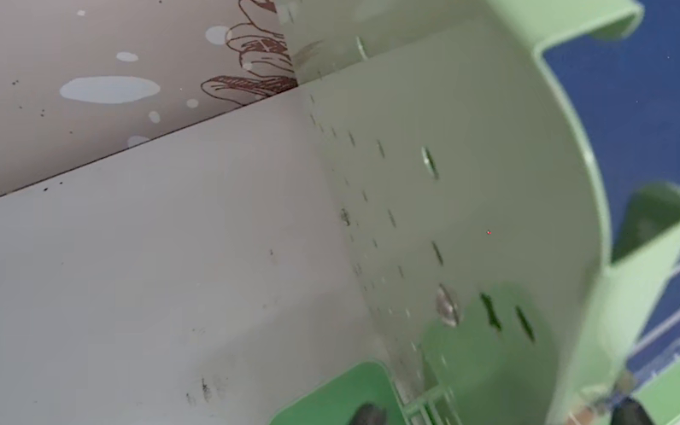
[request] Distance of the spot at pixel (x=577, y=414) from the lens?
1: 172 mm 2: 47 mm 3: 89 mm
[reply] 3
[request] please estimate depth for the spot at pixel (x=625, y=165)
1: 164 mm 2: 100 mm
[reply] 2
[request] What's the range from the camera to the spot at pixel (x=454, y=47)?
1: 35 mm 2: 65 mm 3: 11 mm 4: 19 mm
[reply] 2
[request] Measure how far the spot at pixel (x=577, y=414) and the spot at pixel (x=20, y=42) are from each other.
1: 759 mm 2: 483 mm
[reply] 2
